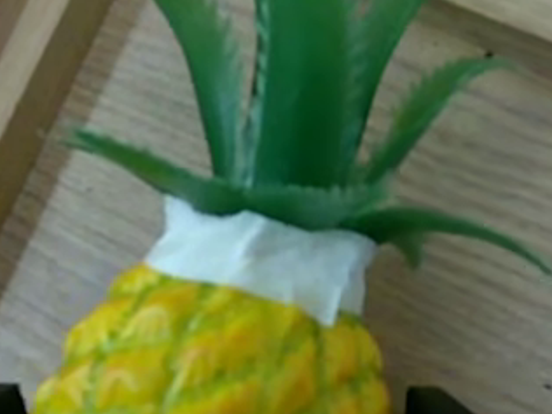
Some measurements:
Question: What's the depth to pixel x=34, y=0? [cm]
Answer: 13.9cm

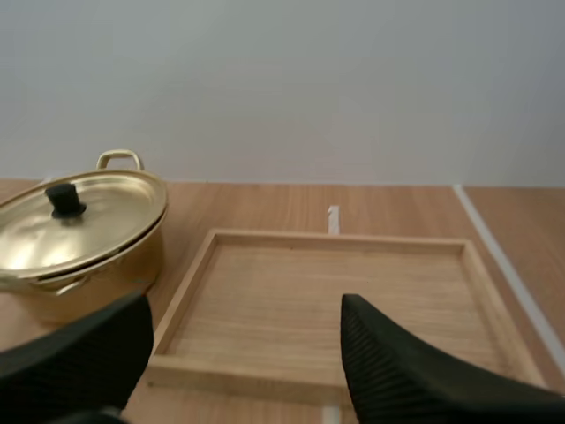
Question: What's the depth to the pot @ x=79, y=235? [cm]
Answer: 27.7cm

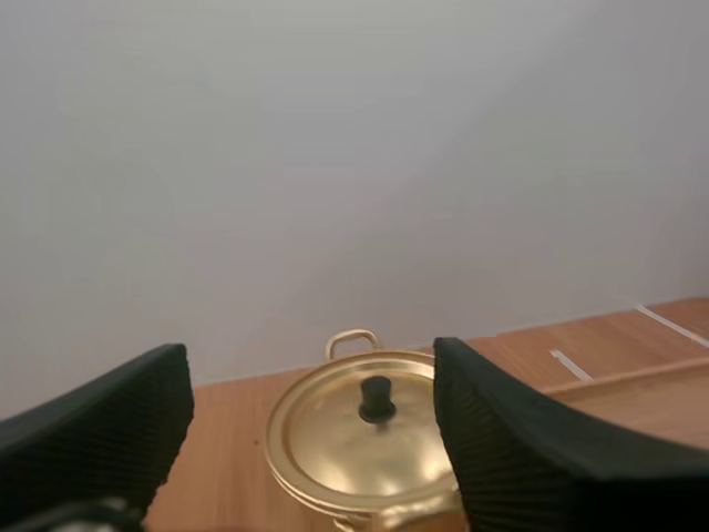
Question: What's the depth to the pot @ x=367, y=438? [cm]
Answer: 29.5cm

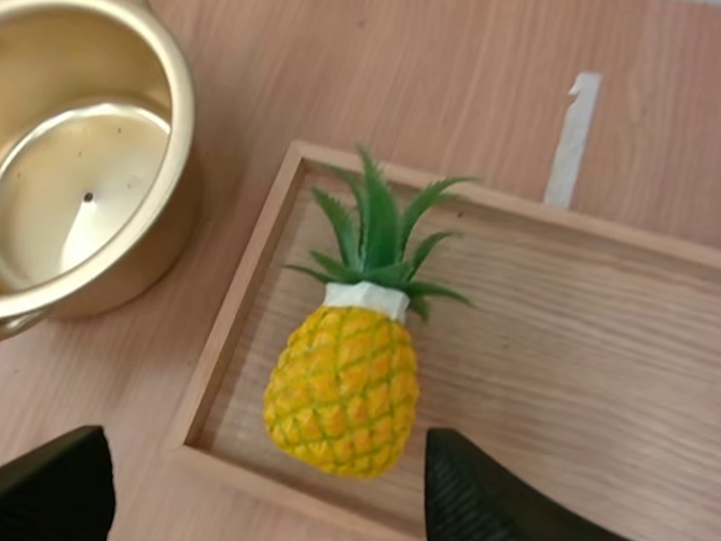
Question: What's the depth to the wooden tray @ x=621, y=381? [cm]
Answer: 24.5cm

